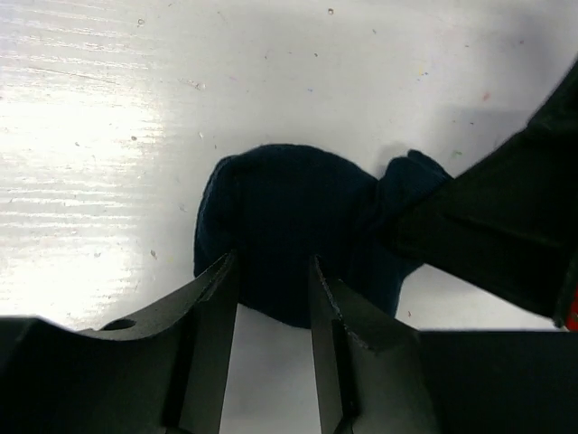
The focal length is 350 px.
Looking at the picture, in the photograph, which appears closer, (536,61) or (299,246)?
(299,246)

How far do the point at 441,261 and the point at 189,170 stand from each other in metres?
0.118

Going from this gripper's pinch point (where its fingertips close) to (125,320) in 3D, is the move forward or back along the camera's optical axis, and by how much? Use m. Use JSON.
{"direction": "back", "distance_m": 0.072}

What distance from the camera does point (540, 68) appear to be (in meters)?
0.215

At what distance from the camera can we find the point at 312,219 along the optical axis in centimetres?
17.0

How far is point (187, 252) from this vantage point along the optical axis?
0.161 m

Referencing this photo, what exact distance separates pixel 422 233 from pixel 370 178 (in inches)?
1.46

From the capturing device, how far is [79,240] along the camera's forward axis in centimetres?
14.7

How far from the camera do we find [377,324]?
0.077m

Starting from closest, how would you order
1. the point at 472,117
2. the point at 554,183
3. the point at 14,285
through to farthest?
the point at 554,183 < the point at 14,285 < the point at 472,117

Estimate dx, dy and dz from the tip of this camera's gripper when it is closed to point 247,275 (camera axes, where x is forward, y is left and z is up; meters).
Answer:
(0.016, 0.013, -0.008)

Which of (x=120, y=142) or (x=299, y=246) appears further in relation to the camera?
(x=299, y=246)

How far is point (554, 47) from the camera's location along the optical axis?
0.216 metres

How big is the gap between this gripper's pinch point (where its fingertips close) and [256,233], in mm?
20

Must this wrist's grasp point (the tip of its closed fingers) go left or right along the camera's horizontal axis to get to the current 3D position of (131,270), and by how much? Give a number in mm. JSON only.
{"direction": "left", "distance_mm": 63}

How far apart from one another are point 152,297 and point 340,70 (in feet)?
0.462

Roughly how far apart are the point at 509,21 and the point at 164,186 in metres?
0.216

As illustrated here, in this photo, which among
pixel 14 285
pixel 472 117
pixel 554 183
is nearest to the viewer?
pixel 554 183

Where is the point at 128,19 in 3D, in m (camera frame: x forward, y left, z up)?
(0.145, 0.066, 0.083)

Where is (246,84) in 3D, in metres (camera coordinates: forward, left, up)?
(0.162, 0.019, 0.062)

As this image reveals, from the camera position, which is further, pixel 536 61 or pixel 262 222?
pixel 536 61

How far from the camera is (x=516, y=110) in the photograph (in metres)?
0.212

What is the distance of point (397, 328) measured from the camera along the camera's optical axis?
2.92 inches

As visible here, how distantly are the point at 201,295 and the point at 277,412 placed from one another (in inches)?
4.64

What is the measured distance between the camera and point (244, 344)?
0.173m

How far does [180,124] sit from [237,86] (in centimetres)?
3.2

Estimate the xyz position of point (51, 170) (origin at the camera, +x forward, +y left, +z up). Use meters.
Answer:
(0.142, 0.096, 0.020)
